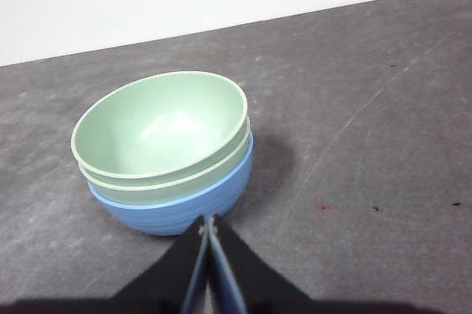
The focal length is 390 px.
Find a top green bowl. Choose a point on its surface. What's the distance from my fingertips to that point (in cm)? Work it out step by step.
Where the fingertips would meet: pixel (208, 224), depth ≈ 13.4 cm
Top green bowl: pixel (164, 126), depth ≈ 35.6 cm
Forward = object depth - fingertip depth = 35.6 - 13.4 = 22.2 cm
Right of the fingertips ≈ -4.1 cm
Down from the fingertips ≈ -4.8 cm
Straight-line distance = sqrt(forward^2 + right^2 + down^2) = sqrt(22.2^2 + (-4.1)^2 + (-4.8)^2) = 23.1 cm
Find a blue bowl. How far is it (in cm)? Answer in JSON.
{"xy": [164, 219], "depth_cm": 26.4}
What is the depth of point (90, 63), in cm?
75.0
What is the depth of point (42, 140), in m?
0.51
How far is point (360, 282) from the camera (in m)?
0.24
